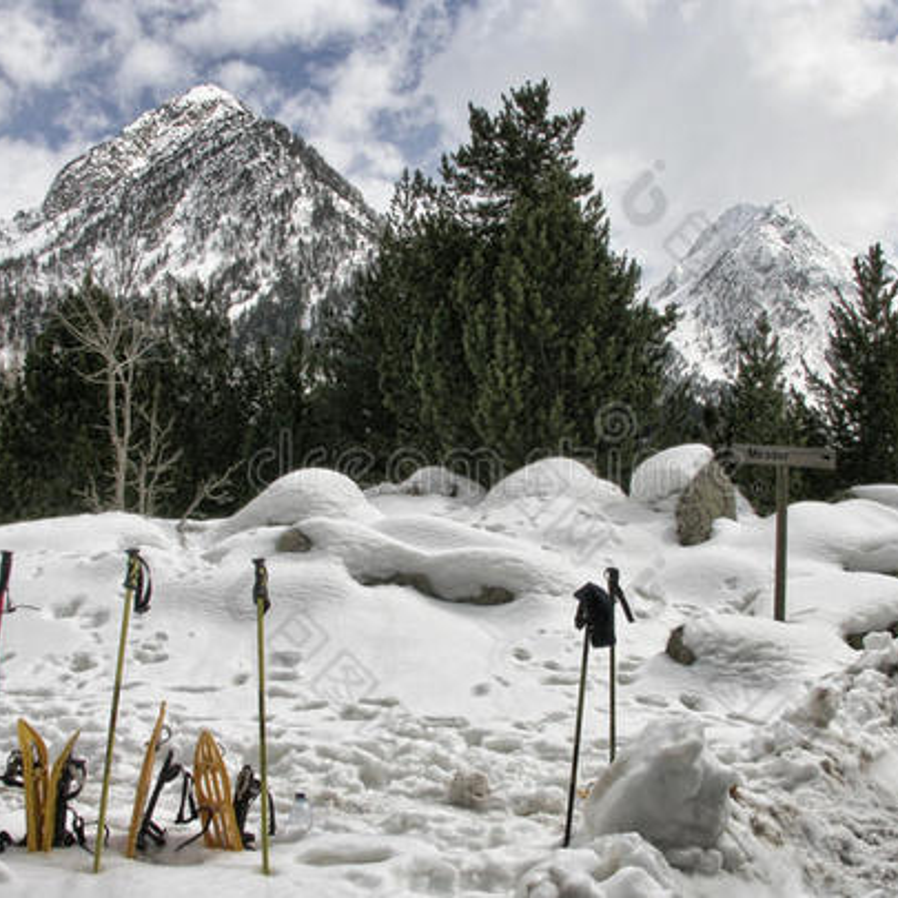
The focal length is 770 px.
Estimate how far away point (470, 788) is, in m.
3.56
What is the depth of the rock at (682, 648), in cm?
591.8
